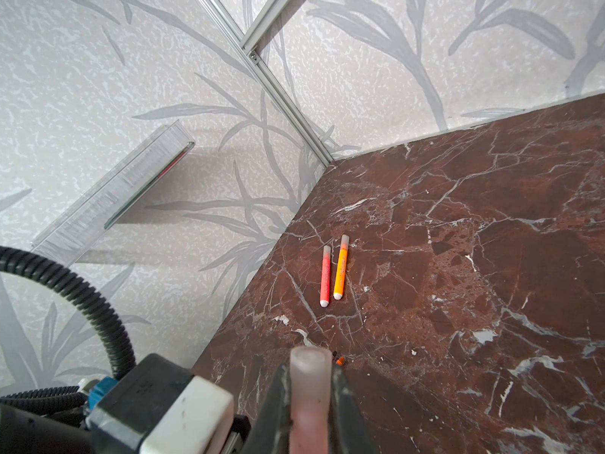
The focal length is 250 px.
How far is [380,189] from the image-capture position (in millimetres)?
565

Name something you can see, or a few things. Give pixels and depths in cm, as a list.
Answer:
- translucent pen cap (308,392): 7.6 cm
- capped red-pink pen (325,277): 48.6 cm

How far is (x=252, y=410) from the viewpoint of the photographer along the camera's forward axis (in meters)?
0.42

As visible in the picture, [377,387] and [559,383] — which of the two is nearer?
[559,383]

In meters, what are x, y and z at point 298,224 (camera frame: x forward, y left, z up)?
(0.718, 0.011, 0.005)

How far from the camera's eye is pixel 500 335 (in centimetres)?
26.2

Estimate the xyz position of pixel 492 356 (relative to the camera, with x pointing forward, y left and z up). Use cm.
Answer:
(25.5, -19.3, -12.4)

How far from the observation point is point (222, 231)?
0.72m

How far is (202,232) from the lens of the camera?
2.269ft

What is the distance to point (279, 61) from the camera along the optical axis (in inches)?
27.50

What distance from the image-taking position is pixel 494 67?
438 millimetres

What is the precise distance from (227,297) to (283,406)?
2.338 feet

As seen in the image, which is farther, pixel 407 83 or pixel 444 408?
pixel 407 83

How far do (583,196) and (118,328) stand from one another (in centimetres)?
45.4

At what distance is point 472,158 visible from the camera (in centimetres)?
43.8

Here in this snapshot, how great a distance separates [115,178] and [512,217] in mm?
662

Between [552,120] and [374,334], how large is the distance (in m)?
0.40

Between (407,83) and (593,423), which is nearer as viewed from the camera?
(593,423)
